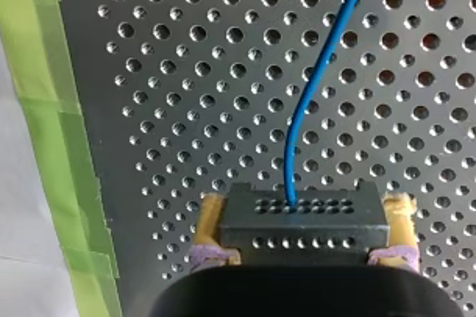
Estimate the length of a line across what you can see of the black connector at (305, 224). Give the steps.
Actual size ≈ 4.1 cm
Endpoints: (219, 224), (387, 224)
Size in the image = 387 - 219 = 168 px
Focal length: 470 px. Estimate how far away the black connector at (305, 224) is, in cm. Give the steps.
Depth = focal length · actual size / size in the image = 470 · 4.1 / 168 = 11.5 cm
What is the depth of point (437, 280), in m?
0.319
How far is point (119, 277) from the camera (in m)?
0.365
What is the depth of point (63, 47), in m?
0.266
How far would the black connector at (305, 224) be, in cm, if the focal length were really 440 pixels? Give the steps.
Depth = focal length · actual size / size in the image = 440 · 4.1 / 168 = 10.7 cm
